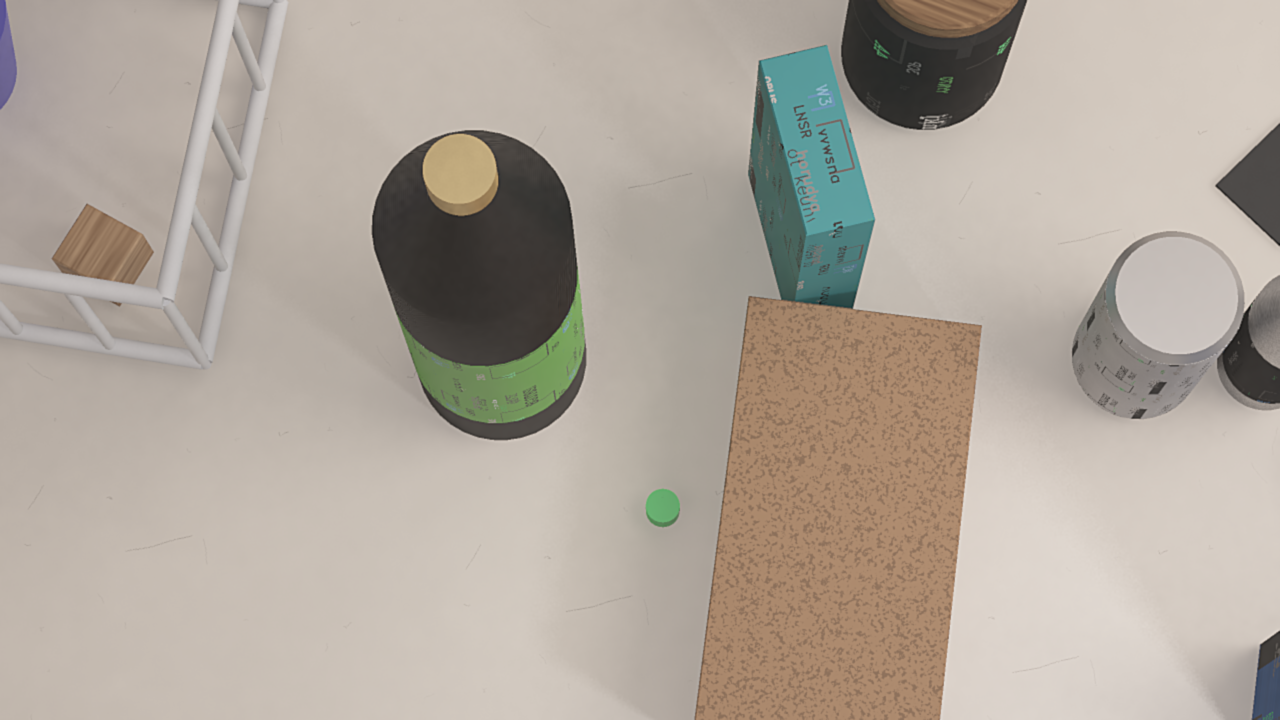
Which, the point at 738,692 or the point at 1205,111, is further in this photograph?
the point at 1205,111

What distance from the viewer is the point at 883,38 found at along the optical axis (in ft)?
4.485

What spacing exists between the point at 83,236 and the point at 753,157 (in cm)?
34.5

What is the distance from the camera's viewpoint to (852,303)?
1419 mm

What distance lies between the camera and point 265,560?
4.648ft

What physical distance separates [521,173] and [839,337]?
9.89 inches

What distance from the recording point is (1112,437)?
1.429 m

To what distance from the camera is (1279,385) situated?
4.532 ft

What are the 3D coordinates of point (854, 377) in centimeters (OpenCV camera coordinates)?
(10.6, 0.9, 137.3)

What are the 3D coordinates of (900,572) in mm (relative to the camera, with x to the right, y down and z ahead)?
(126, 103, 1349)

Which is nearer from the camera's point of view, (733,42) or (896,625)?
(896,625)

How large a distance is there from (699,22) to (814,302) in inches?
7.24

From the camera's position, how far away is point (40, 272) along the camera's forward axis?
1.323 meters

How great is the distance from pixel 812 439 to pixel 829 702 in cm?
12.9

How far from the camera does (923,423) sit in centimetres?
136.7

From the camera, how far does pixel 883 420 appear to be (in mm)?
1368

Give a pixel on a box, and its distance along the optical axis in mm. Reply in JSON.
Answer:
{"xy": [808, 180], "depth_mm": 1285}

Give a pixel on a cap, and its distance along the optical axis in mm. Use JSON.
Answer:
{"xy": [662, 507], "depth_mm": 1408}
